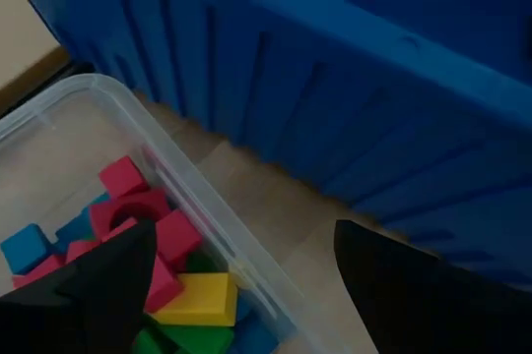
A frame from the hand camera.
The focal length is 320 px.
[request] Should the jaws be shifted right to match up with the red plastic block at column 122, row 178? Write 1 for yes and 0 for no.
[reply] 0
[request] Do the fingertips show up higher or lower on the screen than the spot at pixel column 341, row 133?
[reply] lower
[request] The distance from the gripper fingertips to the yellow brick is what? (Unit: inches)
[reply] 5.3 in
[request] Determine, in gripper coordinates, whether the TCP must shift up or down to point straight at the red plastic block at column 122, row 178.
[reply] down
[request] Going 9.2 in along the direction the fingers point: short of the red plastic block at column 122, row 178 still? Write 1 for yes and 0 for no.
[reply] 0
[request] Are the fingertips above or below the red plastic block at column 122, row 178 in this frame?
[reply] below
